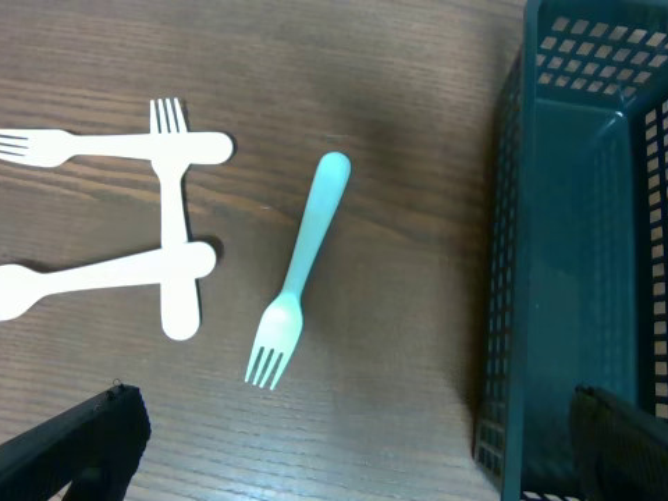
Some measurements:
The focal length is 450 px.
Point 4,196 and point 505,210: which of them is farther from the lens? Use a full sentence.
Between point 4,196 and point 505,210, the one lying at greater depth is point 4,196.
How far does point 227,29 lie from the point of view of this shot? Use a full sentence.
The distance from the camera to point 227,29 is 34 centimeters.
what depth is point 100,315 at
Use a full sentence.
From where the picture was taken, point 100,315 is about 29 centimeters away.
